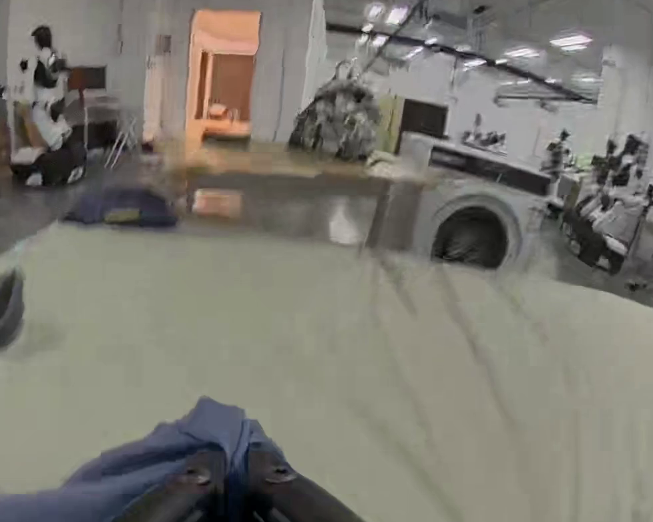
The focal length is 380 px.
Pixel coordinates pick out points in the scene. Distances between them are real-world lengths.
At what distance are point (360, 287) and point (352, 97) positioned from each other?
0.767 meters

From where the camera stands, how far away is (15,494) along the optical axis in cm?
21.6

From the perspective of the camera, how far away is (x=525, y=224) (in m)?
1.532

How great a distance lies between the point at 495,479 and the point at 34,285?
29.81 inches

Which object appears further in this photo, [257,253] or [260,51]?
[260,51]

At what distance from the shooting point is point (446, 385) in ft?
1.819

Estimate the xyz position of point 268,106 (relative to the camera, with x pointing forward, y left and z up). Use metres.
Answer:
(5.972, 0.873, 2.580)

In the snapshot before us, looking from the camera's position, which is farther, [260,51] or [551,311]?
[260,51]

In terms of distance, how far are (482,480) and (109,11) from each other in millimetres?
6834

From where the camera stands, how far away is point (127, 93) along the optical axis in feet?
16.382

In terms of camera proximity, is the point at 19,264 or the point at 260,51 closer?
the point at 19,264

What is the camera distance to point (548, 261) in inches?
156.91

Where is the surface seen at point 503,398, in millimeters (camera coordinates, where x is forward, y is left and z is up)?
(552, -293, -208)

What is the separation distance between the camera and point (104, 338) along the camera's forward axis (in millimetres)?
453

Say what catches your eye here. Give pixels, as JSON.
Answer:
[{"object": "shirt", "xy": [31, 518]}]

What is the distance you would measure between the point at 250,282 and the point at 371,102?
89.8 centimetres

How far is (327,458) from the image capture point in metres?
0.382

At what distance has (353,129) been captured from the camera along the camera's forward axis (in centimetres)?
125.4
